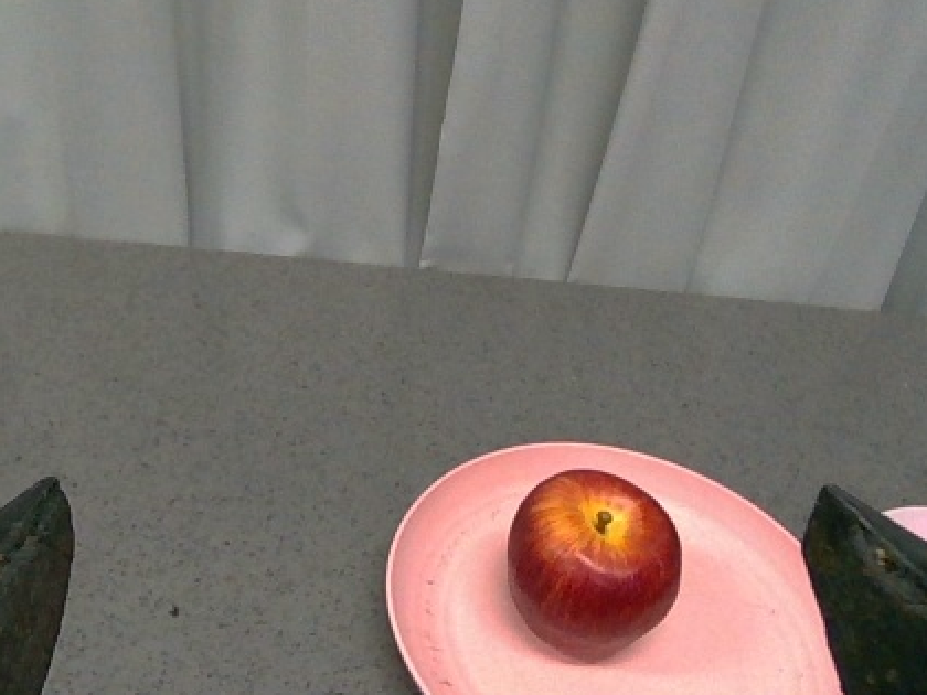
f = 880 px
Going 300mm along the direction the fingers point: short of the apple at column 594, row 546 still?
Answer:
No.
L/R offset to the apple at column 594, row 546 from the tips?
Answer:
Right: 9.9cm.
